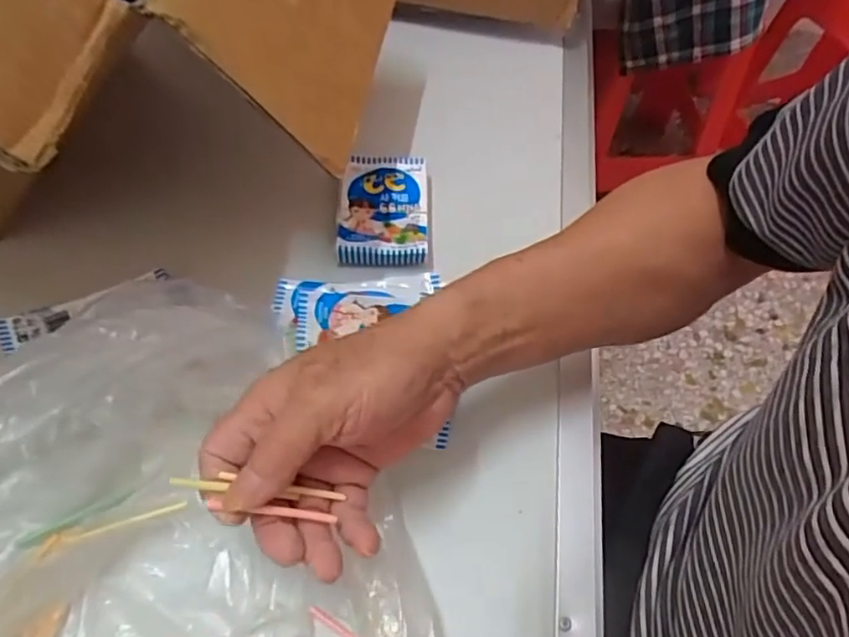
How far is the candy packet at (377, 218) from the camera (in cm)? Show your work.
Edge pixels: (382, 156), (382, 267)
True span ≈ 8.5 cm
Span in pixels = 267 − 156 = 111 px
Focal length ≈ 610 px
Depth = focal length × true span ÷ span in pixels = 610 × 8.5 ÷ 111 = 46.7 cm
